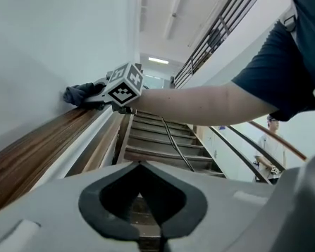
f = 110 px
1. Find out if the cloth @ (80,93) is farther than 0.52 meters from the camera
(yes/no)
no
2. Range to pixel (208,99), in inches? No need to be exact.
approximately 10 inches
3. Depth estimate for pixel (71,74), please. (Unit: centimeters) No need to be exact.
approximately 23 centimeters
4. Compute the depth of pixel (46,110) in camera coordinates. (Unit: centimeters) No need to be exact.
approximately 16 centimeters
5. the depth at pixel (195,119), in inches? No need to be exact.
approximately 11 inches
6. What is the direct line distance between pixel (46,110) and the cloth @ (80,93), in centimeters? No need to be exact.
approximately 10 centimeters
